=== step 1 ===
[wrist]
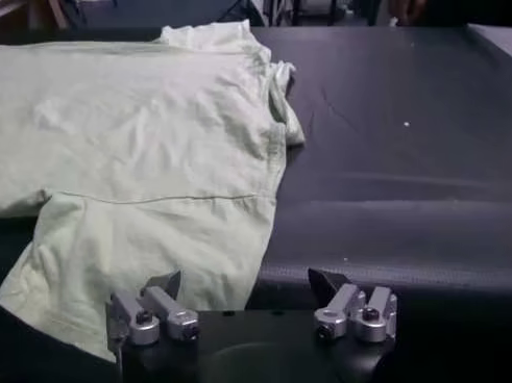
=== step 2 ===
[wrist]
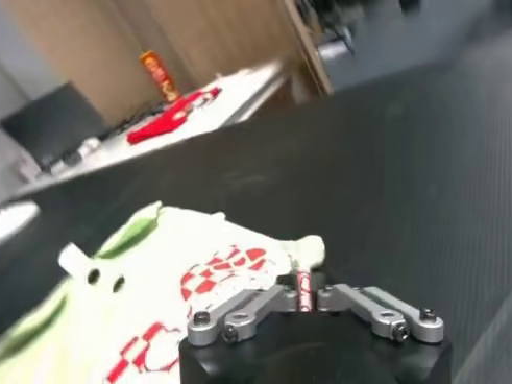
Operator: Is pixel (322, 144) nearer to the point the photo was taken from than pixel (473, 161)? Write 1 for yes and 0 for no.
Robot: 0
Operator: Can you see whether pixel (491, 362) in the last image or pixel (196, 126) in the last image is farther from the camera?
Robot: pixel (196, 126) in the last image
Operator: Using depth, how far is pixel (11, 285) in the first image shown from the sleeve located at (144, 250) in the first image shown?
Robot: 0.098 m
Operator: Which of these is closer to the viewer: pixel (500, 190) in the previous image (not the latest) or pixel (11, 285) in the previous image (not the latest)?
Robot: pixel (11, 285) in the previous image (not the latest)
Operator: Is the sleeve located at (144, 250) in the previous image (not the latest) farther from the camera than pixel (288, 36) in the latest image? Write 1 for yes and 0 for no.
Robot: 0
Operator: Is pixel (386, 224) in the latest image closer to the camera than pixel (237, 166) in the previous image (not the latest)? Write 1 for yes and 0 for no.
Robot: 1
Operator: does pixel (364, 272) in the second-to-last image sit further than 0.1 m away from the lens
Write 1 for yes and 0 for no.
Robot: 1
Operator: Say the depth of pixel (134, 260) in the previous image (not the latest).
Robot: 0.248 m
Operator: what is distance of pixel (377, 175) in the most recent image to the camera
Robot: 0.271 m
